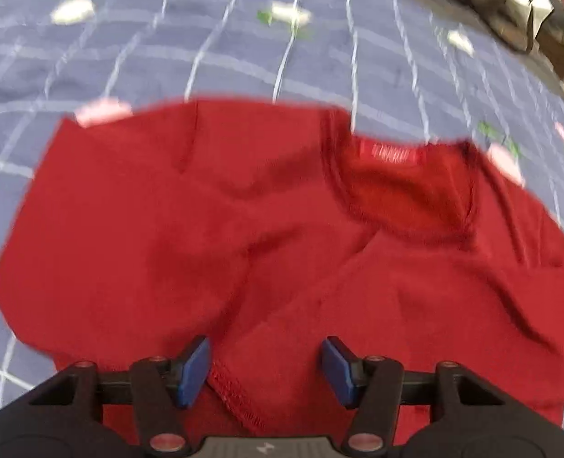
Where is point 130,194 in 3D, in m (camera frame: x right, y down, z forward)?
(-0.089, -0.022, 0.187)

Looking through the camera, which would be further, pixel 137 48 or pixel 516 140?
pixel 516 140

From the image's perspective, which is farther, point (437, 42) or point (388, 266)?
point (437, 42)

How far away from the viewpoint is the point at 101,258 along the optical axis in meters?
0.159

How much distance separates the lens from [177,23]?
27.4 cm

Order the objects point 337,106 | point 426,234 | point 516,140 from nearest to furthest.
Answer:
point 426,234 → point 337,106 → point 516,140

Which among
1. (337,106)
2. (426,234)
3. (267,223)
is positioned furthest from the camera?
(337,106)

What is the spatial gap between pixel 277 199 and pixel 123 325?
0.389 feet

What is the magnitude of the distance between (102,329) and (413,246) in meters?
0.193

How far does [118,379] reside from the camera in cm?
8.6

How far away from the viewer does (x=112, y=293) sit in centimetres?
15.2

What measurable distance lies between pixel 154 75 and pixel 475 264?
292 mm

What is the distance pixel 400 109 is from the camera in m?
0.284

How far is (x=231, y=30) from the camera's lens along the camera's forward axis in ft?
0.920

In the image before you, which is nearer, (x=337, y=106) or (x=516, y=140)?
(x=337, y=106)

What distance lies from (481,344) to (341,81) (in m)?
0.242

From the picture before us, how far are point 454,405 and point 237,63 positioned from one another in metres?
0.280

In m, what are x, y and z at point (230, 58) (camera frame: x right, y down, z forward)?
(-0.042, -0.149, 0.265)

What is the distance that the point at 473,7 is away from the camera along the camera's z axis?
58.0 centimetres

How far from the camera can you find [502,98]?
360 mm

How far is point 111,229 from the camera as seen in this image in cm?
17.1

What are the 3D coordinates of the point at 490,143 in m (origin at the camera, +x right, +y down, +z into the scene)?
(0.222, -0.096, 0.303)

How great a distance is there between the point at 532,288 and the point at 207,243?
266 mm
